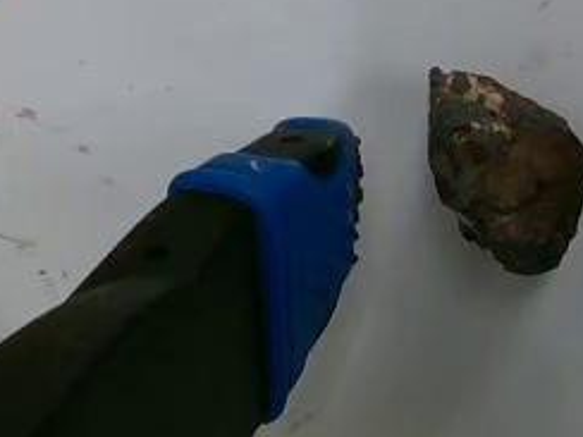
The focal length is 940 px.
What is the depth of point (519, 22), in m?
0.122
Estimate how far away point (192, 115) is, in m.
0.126
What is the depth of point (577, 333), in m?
0.134
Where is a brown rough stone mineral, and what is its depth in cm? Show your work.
Pixel: (512, 170)
Endpoints: (428, 134), (576, 216)
Apparent size = sqrt((576 - 428)**2 + (216 - 134)**2) = 169 px
Physical size ~ 2.0 cm
Distance from the camera = focal length * physical size / apparent size = 940 * 2.0 / 169 = 11.1 cm
